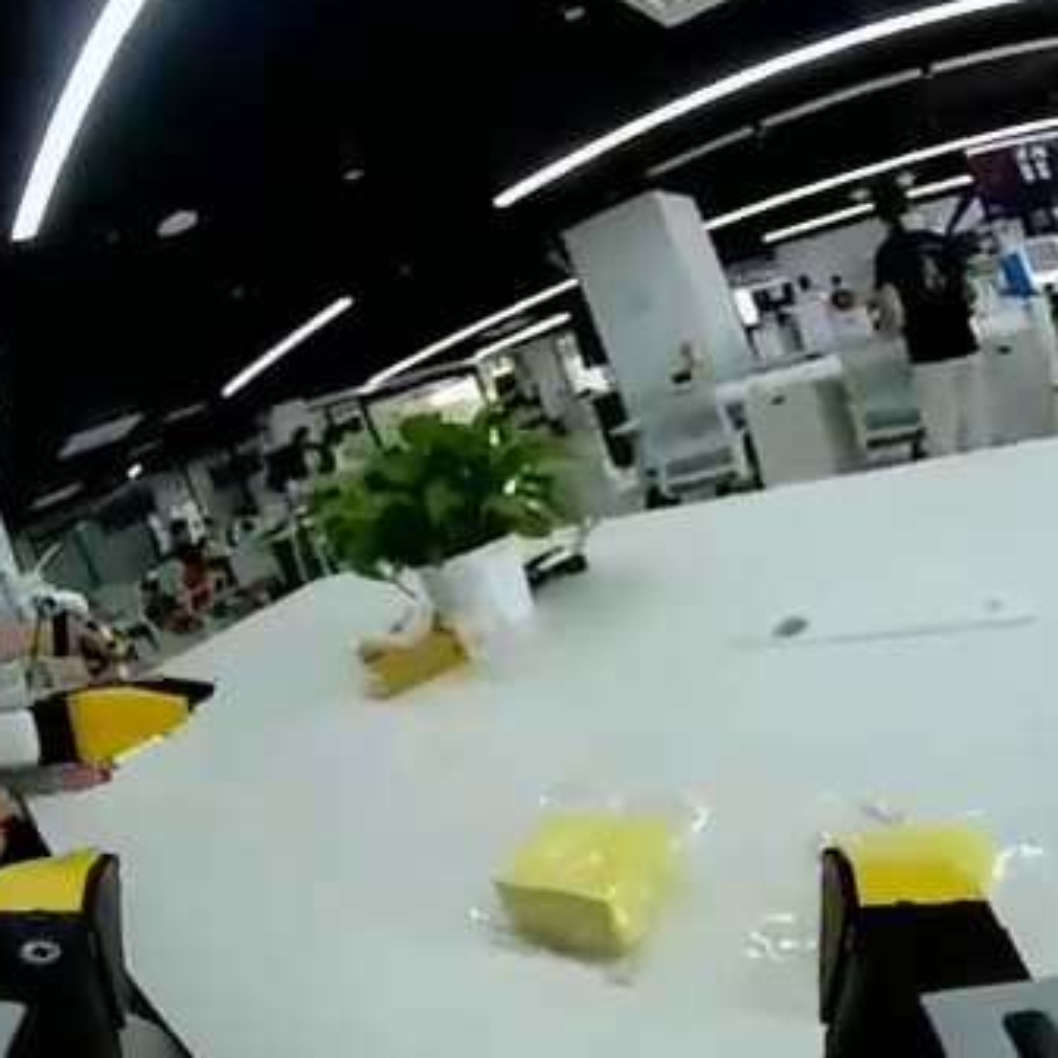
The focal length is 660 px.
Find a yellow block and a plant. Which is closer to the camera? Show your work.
Yellow block: at (585, 880), depth: about 33.2 cm
Plant: at (441, 488), depth: about 82.4 cm
Compare the depths: 33.2 < 82.4
Closer to the camera: yellow block
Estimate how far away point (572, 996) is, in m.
0.297
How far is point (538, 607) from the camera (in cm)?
99.2
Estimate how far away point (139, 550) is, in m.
5.423
